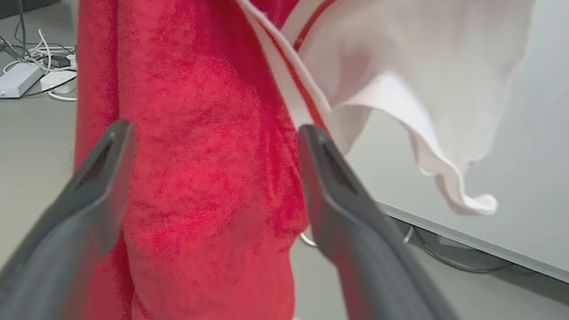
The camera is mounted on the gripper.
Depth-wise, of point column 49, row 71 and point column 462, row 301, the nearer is point column 462, row 301.
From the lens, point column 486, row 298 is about 73 cm away.
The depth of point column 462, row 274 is 77 cm.
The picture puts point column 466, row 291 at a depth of 74 cm.
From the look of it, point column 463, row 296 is 73 cm from the camera.
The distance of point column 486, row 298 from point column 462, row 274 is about 5 cm.
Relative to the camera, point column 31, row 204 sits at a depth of 74 cm.
